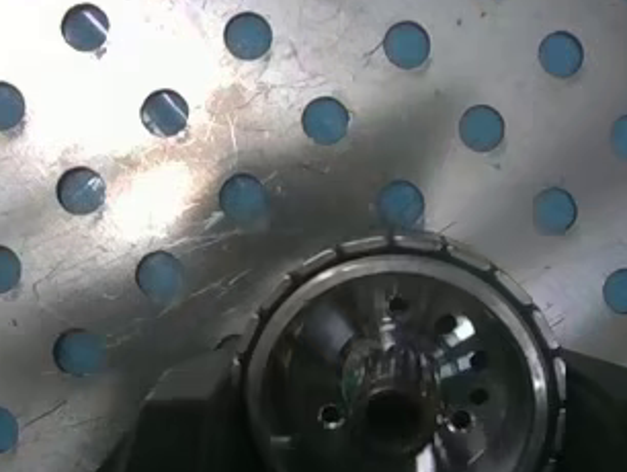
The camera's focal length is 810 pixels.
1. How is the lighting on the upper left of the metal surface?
Very bright, with strong glare
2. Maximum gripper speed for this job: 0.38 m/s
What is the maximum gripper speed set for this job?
0.38 m/s
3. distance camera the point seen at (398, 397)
3.6 inches
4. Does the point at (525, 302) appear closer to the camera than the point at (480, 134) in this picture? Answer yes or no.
Yes
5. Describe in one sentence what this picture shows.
A shiny round metal part with small holes and a central hub sits at the bottom of the view, held near dark pieces over a scratched metal sheet with rows of round holes that look blue.
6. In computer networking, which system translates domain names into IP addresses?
DNS (Domain Name System)
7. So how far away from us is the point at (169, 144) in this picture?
4.6 inches
